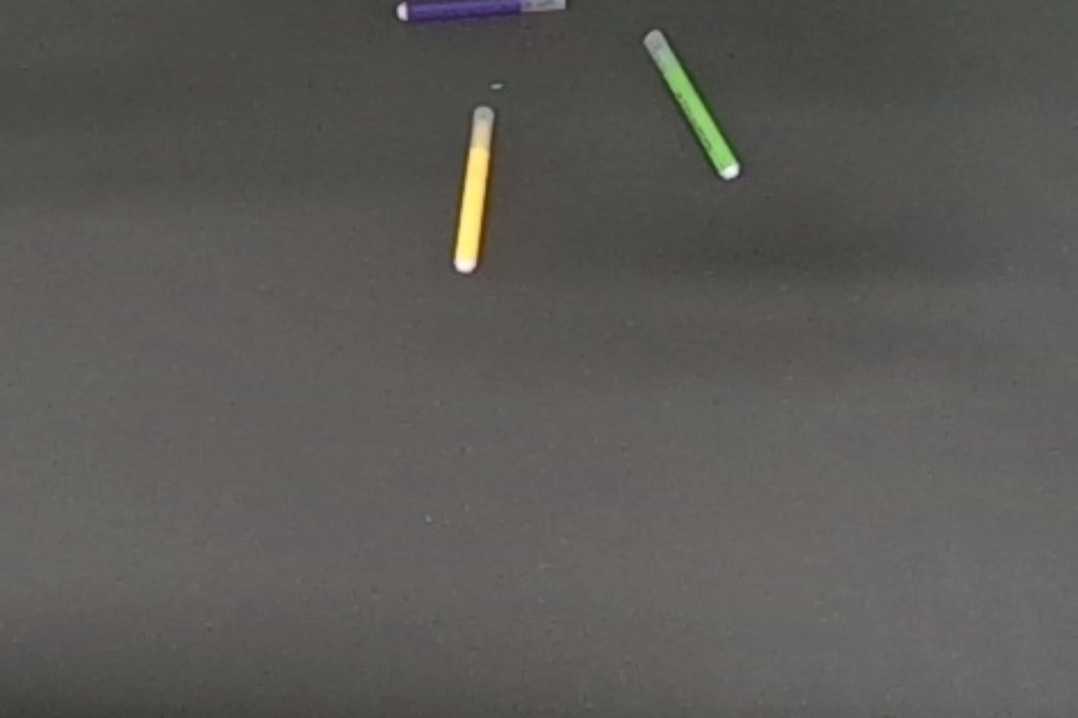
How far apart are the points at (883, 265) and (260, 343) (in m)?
0.46
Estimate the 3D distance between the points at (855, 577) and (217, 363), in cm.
47.0
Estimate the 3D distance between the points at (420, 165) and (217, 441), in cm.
25.8
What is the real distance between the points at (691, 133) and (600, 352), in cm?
18.8
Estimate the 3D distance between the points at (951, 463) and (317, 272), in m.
0.47
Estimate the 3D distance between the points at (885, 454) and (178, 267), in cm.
52.5
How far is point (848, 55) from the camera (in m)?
1.15
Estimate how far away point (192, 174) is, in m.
1.14
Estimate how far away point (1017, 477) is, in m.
1.03
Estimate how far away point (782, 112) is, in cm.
113.3
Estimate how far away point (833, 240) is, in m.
1.10
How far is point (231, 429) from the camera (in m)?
1.07
